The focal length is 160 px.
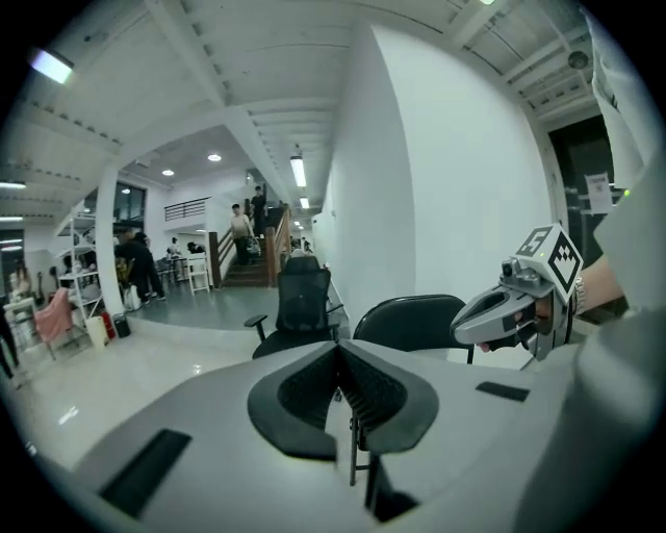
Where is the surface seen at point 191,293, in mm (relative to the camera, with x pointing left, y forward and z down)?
(2932, 2552, 602)

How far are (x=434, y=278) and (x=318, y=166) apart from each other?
3378mm

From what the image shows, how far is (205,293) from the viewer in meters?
2.70

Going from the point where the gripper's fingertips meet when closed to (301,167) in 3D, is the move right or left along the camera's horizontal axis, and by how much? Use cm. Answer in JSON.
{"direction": "left", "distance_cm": 57.2}

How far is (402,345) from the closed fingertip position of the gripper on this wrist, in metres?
0.43

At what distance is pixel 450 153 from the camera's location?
1.372ft

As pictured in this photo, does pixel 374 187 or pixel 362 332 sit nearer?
pixel 362 332

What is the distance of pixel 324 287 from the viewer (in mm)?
1397

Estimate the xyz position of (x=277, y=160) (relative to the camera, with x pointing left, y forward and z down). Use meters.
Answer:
(1.131, 2.684, -2.043)

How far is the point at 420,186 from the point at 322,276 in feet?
3.70

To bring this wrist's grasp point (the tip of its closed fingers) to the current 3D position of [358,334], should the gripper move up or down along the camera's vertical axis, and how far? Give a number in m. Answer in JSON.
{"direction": "down", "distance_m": 0.159}

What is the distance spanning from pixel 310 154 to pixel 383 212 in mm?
2720

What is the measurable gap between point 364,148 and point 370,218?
1.409 feet

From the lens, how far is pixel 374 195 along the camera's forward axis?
747mm

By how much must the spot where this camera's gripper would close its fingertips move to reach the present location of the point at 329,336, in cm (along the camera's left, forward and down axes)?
(4.9, 105.6, 52.0)

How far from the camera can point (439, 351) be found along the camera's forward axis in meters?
0.49

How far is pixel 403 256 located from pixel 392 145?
430 mm

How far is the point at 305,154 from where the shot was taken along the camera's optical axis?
100.86 inches

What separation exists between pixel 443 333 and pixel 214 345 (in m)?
2.09

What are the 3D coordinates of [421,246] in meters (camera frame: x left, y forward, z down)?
(-0.272, 0.451, -0.055)

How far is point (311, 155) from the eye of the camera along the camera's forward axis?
102.74 inches

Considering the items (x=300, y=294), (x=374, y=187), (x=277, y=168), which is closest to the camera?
(x=374, y=187)

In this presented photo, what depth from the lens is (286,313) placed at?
132.0cm

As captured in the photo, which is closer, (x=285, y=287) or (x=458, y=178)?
(x=458, y=178)

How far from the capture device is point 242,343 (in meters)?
1.43

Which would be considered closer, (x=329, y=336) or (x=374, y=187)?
(x=374, y=187)

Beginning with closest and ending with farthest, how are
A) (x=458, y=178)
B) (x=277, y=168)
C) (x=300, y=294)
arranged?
(x=458, y=178), (x=300, y=294), (x=277, y=168)
